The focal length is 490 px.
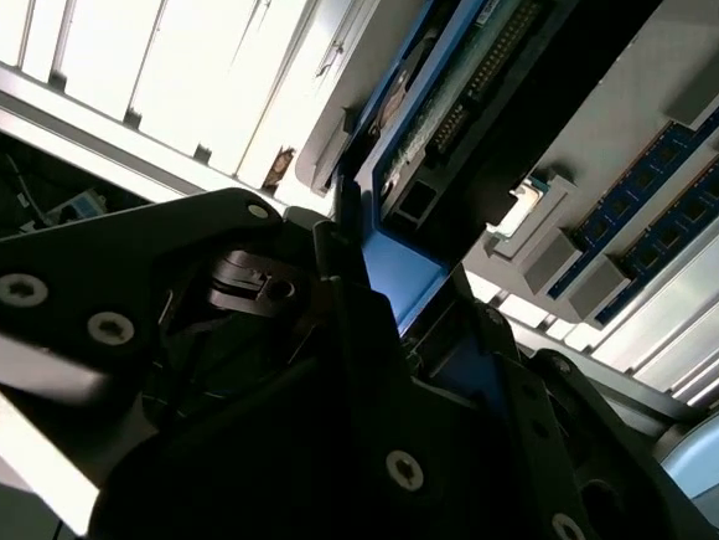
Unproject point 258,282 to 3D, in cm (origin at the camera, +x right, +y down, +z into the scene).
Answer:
(-2.3, 0.3, 11.1)

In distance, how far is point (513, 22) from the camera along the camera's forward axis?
98 mm

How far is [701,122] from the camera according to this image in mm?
226

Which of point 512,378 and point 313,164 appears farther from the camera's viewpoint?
point 313,164

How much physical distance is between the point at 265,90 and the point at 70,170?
42.52 inches

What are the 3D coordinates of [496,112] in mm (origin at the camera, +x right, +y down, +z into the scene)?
(28, -33, 101)

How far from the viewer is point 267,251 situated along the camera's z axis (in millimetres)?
110

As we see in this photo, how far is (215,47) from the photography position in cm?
23.7

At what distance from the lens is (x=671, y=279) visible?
30.7 centimetres

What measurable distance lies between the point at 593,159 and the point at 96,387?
10.30 inches

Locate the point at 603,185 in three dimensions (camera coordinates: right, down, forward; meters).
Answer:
(0.131, -0.046, 0.265)

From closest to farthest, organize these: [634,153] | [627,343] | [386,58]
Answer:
[386,58], [634,153], [627,343]

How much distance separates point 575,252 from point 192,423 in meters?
0.24

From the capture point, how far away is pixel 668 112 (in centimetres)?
24.3

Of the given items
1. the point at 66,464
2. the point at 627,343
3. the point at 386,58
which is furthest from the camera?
the point at 627,343

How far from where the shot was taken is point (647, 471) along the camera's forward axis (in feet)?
0.30

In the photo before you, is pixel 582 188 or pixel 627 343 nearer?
pixel 582 188

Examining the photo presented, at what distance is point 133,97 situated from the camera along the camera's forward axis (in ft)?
0.81

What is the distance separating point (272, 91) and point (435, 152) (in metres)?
0.17

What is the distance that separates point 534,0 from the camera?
0.314ft

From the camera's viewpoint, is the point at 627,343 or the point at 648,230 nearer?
the point at 648,230

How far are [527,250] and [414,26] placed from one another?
133 mm

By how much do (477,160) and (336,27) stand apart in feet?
0.53
